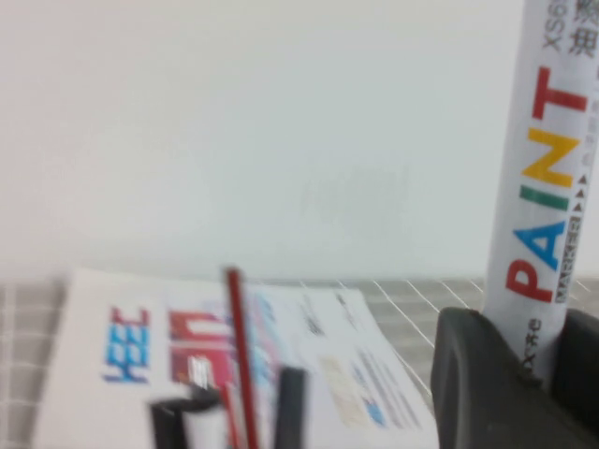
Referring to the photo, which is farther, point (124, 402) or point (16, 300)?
point (16, 300)

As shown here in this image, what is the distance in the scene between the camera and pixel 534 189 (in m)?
0.101

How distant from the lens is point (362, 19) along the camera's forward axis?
505 millimetres

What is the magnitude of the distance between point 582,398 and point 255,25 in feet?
1.448

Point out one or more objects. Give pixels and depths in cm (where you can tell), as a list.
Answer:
- pen (546,182): 10.0 cm
- red pencil (241,355)

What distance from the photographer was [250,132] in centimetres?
52.3

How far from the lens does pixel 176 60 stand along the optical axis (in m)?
0.478

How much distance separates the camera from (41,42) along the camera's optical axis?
1.463 ft

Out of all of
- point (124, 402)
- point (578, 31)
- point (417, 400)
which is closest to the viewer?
point (578, 31)

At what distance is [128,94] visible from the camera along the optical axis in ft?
1.568

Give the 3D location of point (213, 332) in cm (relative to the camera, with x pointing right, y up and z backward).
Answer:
(-7.2, -9.1, -51.5)

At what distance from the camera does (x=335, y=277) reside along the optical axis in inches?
24.87

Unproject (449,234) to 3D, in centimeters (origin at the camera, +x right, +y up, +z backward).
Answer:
(17.8, -0.3, -64.8)

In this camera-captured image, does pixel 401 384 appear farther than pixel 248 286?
No

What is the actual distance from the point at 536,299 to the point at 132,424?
0.350 metres

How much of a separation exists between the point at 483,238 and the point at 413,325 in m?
0.149

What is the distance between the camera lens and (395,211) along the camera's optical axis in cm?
61.3

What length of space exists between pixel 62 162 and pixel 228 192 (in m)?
0.148
